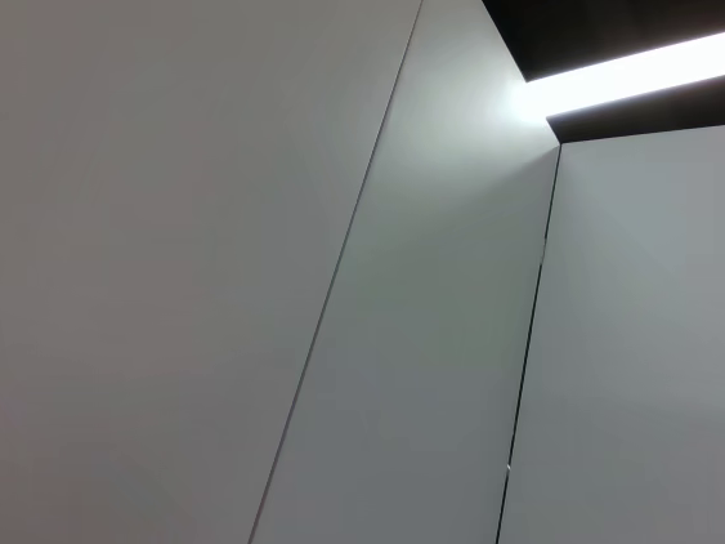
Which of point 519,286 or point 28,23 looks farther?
point 519,286

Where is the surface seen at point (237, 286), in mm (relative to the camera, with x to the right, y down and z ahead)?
(-92, 11, 573)

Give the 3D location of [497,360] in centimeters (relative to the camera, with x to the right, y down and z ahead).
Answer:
(16.0, 10.5, 93.4)

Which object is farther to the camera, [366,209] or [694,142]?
[694,142]

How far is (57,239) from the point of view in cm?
45.5

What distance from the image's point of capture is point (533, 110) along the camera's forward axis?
106.2 centimetres

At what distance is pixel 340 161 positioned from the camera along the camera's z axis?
0.685m

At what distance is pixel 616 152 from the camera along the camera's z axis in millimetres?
1116

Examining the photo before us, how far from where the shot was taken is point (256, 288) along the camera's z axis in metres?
0.590

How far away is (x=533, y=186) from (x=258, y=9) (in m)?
0.550

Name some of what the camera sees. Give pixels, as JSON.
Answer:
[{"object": "bright strip light", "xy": [640, 75]}]

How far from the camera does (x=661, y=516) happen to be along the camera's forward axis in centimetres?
83.0

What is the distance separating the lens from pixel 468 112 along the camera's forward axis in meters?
0.897

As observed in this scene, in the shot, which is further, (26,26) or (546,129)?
(546,129)

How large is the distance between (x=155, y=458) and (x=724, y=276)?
2.323 feet

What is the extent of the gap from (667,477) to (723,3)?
5.992ft

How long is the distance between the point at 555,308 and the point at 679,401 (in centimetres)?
20.4

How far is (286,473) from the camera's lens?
23.97 inches
